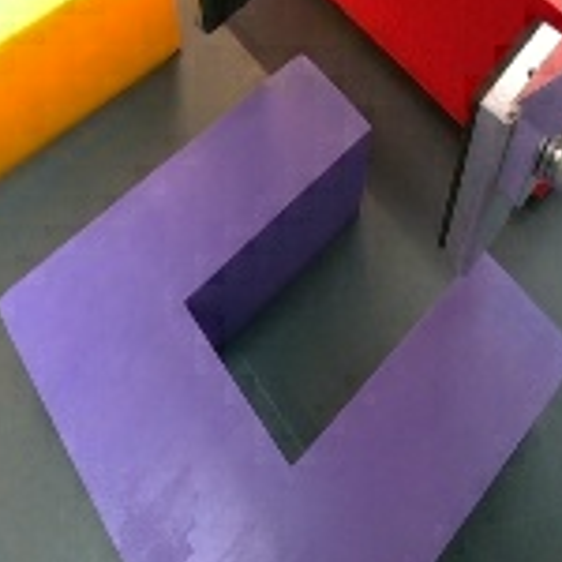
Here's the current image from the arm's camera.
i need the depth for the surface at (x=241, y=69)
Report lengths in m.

Approx. 0.212 metres.

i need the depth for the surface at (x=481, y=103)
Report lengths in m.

Approx. 0.112 metres.

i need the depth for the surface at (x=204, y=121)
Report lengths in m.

Approx. 0.203 metres.

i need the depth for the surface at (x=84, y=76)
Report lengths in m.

Approx. 0.195 metres.

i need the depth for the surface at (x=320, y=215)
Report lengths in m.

Approx. 0.169 metres.

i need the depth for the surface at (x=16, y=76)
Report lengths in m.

Approx. 0.178 metres.

